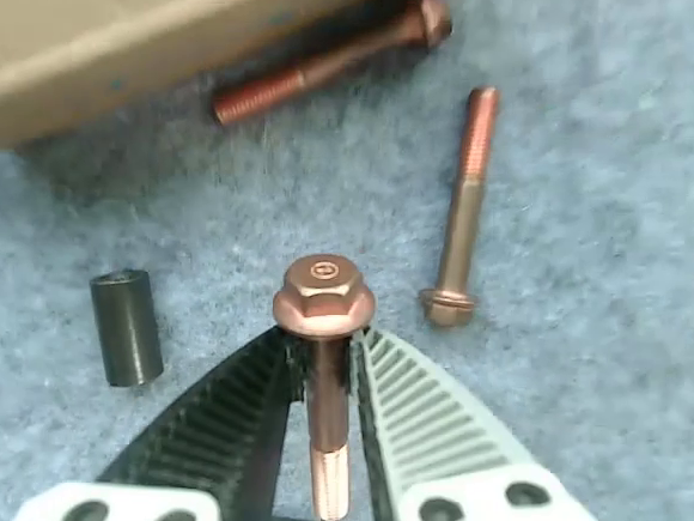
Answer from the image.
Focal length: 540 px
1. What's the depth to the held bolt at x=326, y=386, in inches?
4.6 inches
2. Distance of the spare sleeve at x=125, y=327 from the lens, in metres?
0.168 metres
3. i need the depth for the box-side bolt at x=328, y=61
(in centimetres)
16.0 centimetres
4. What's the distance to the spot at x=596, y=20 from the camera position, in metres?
0.168 metres
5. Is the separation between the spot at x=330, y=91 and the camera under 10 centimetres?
No
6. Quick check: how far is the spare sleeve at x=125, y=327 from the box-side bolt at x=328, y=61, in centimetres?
10.2 centimetres
